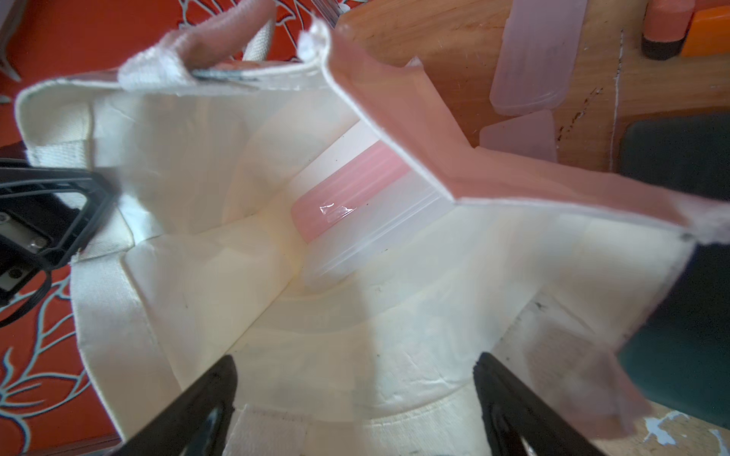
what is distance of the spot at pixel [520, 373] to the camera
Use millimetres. About 125mm.
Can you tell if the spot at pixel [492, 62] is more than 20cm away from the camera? Yep.
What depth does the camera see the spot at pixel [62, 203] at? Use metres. About 0.172m.
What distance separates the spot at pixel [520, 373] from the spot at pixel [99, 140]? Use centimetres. About 27.9cm.
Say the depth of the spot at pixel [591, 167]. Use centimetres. About 24.1cm.
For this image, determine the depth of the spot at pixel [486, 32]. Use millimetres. About 361mm.
